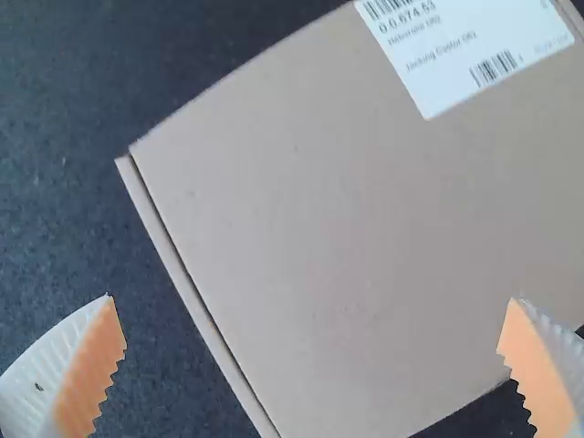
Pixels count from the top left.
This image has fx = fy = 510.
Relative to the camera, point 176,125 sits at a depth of 0.171 meters.
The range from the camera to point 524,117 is 0.161 meters.
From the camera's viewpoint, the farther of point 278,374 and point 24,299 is point 24,299.
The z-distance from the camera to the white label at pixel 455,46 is 0.164 meters.
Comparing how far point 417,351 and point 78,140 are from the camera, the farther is point 78,140.
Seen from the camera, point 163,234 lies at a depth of 0.170 meters.
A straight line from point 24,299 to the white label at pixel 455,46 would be 0.287 meters long.
